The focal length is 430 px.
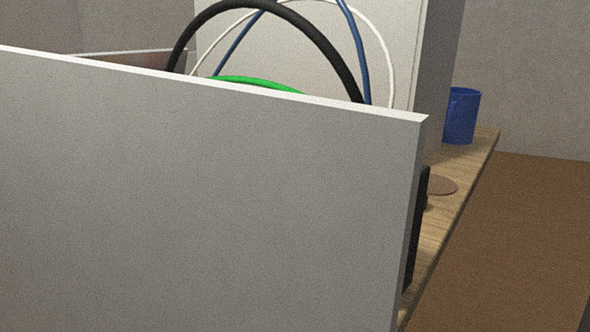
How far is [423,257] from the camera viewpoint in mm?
519

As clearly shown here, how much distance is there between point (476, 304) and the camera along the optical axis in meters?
1.839

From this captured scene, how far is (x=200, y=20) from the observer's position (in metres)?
0.456

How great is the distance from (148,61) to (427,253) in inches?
21.37

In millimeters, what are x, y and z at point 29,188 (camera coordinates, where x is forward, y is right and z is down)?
(540, -332, 28)

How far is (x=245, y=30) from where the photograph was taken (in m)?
0.543

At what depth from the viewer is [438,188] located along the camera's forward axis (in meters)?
0.698

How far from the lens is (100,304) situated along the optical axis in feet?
1.764

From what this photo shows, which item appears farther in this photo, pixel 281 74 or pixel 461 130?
pixel 461 130

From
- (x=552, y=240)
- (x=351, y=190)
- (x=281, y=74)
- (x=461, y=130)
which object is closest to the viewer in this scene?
(x=351, y=190)

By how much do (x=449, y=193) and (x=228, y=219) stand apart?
0.432m

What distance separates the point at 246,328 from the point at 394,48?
1.605ft

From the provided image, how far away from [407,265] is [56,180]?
403 millimetres

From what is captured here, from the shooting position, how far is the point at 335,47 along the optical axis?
75.3cm

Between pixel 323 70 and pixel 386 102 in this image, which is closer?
pixel 386 102

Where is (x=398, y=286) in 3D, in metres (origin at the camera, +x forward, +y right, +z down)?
(0.312, 0.074, 0.087)

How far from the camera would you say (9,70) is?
47.9 cm
